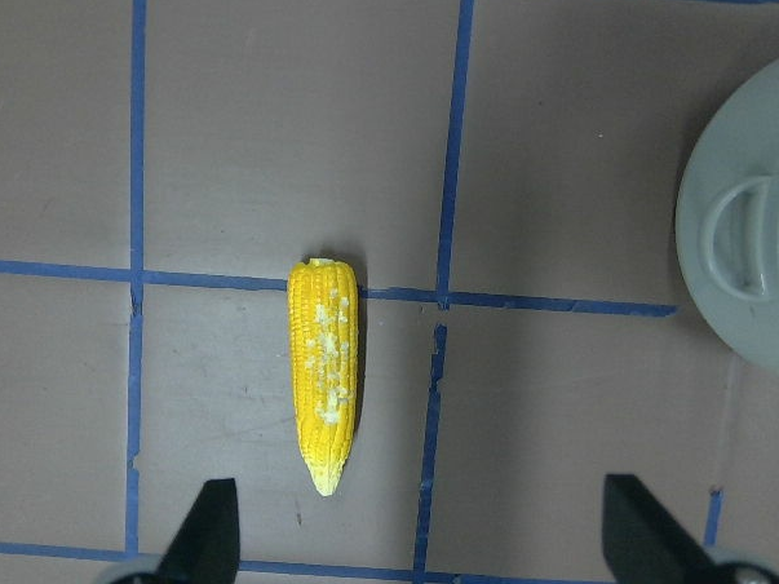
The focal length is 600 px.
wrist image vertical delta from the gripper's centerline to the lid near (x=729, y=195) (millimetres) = 82 up
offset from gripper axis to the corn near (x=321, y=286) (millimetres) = 48 left / 21 up
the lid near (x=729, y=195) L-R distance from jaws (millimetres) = 191 right
